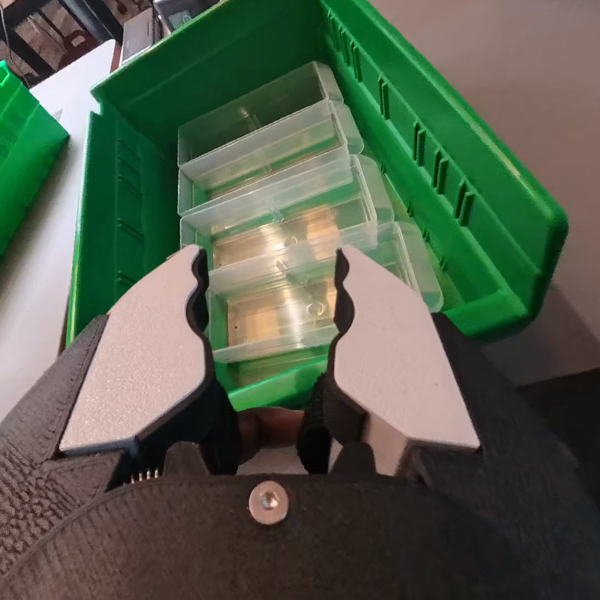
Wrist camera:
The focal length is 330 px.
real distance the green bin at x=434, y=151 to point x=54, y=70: 107 in
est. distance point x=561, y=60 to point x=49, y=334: 19 in
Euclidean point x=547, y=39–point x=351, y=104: 6 in
